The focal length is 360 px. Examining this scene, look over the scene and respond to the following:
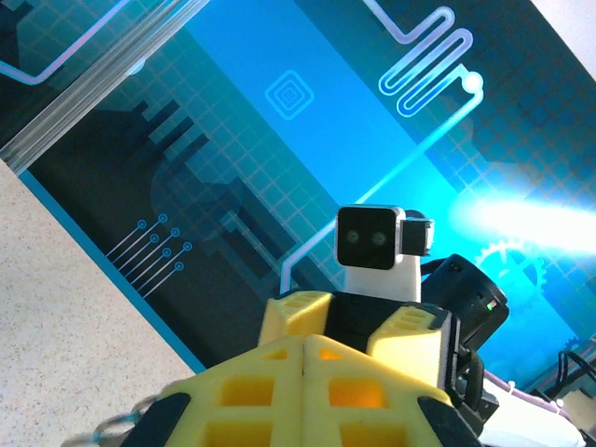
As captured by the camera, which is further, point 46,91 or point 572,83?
point 572,83

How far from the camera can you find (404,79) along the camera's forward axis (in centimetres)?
69.2

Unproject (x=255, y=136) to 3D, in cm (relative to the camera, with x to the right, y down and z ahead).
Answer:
(-8.2, -16.8, 70.3)

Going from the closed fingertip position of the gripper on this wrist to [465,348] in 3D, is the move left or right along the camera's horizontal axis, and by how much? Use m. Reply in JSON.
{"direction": "right", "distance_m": 0.135}

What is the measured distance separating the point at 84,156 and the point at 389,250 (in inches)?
27.18

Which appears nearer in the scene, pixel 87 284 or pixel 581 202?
pixel 87 284

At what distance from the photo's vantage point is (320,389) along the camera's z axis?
2.58 inches

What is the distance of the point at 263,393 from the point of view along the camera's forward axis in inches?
2.80

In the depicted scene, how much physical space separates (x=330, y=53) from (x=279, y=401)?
2.382 feet

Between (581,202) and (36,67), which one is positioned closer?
(36,67)

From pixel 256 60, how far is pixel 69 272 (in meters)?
0.500

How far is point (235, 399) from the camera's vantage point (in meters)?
0.072

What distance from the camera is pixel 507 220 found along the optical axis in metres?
0.708

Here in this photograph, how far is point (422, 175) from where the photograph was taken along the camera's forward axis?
2.309 ft

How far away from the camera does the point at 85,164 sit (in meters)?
0.708

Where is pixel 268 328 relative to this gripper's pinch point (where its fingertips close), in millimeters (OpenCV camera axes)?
(-16, 20, 94)

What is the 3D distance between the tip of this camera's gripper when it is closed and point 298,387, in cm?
2.8

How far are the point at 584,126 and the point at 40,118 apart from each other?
1035 millimetres

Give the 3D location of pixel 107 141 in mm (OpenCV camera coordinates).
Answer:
(-373, -160, 706)

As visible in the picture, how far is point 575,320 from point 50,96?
110.0 centimetres

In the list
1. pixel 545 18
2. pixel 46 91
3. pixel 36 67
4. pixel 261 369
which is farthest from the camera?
pixel 545 18

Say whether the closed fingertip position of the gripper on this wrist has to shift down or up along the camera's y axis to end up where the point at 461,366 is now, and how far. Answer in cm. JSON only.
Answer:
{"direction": "down", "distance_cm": 8.3}

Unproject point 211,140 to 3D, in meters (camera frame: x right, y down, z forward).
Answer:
(-0.167, -0.161, 0.705)

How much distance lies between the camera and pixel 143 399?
503 millimetres

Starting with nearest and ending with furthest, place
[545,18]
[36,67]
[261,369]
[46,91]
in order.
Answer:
[261,369], [36,67], [46,91], [545,18]

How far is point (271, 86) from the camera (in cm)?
69.8

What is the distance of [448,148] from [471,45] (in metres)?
0.199
